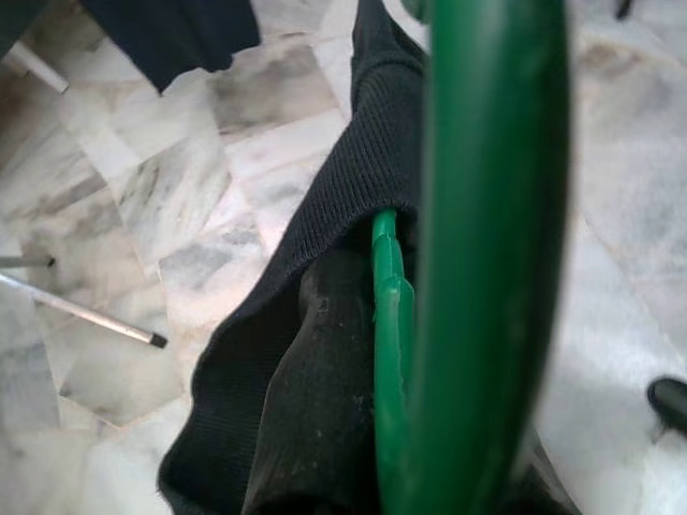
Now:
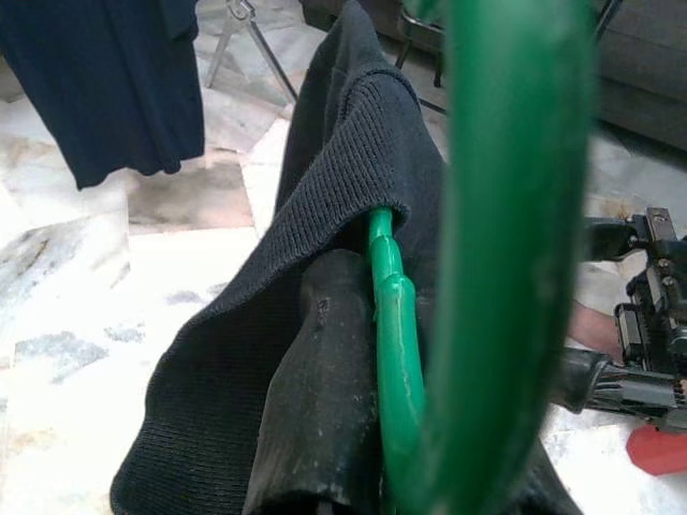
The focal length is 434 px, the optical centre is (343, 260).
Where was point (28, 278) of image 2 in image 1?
[152, 205]
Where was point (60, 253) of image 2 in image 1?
[171, 177]
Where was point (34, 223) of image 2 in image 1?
[144, 156]
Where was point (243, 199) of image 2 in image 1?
[321, 81]
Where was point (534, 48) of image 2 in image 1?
moved
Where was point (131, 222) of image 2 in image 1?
[222, 133]
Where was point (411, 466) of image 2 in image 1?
on the gripper
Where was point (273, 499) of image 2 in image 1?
on the gripper
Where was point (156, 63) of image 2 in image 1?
out of view
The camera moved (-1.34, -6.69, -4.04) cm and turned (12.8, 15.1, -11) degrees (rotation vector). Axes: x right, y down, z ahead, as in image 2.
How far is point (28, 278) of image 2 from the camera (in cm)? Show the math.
Same point in image 1: (152, 205)
Lens distortion: small
Corrected for the turn = (152, 205) rotated by (-12.8, -15.1, 11) degrees = (6, 248)
Disparity in y = 248 − 278 = -30 px
Pixels from centre = 248 − 260 = -12 px
Depth = (focal length × move down − pixels from centre × move ahead) ÷ disparity = (434 × (-6.69) − (-12) × (-4.04)) ÷ (-30) = (-2903.46 − 48.48) ÷ (-30) = -2951.94 ÷ (-30) = 98.4 cm
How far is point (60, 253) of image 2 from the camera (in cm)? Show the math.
Same point in image 1: (171, 177)
Lens distortion: small
Corrected for the turn = (171, 177) rotated by (-12.8, -15.1, 11) degrees = (40, 223)
Disparity in y = 223 − 253 = -30 px
Pixels from centre = 223 − 260 = -37 px
Depth = (focal length × move down − pixels from centre × move ahead) ÷ disparity = (434 × (-6.69) − (-37) × (-4.04)) ÷ (-30) = (-2903.46 − 149.48) ÷ (-30) = -3052.94 ÷ (-30) = 101.8 cm
